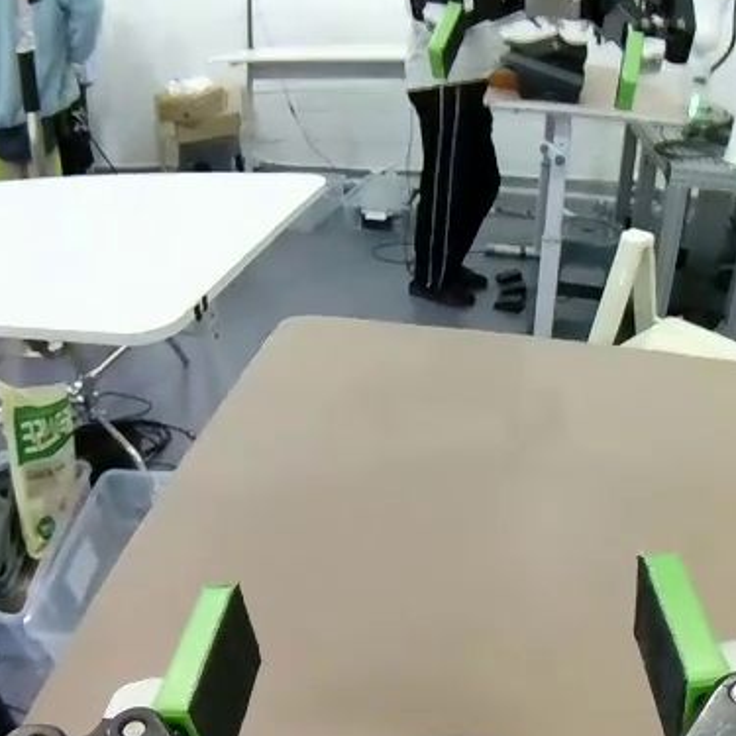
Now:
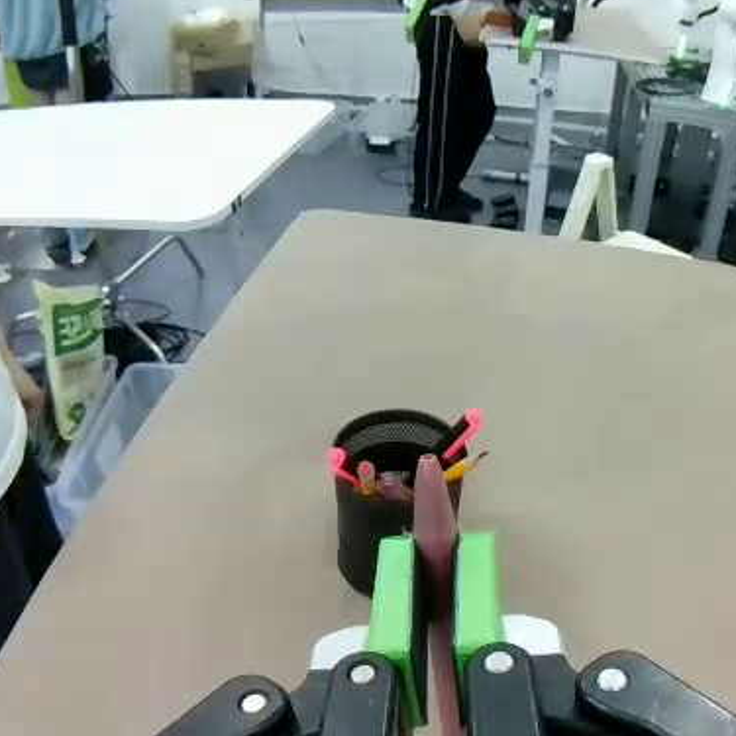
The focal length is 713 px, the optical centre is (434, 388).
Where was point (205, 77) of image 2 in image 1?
[191, 149]
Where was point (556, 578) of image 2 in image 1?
out of view
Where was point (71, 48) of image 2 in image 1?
[33, 115]
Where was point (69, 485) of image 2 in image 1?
[37, 614]
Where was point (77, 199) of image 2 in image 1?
[14, 298]
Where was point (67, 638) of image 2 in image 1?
out of view
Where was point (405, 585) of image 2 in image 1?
out of view
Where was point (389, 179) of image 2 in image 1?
[386, 257]
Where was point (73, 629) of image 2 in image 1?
out of view
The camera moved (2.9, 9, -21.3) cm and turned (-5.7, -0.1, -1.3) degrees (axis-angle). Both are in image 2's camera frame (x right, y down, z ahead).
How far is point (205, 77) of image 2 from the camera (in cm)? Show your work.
In image 1: (191, 149)
Lens distortion: too large to triangulate
Estimated depth ≈ 343.5 cm
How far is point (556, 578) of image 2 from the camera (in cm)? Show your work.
In image 1: out of view, so can't triangulate
Estimated depth ≈ 48.1 cm
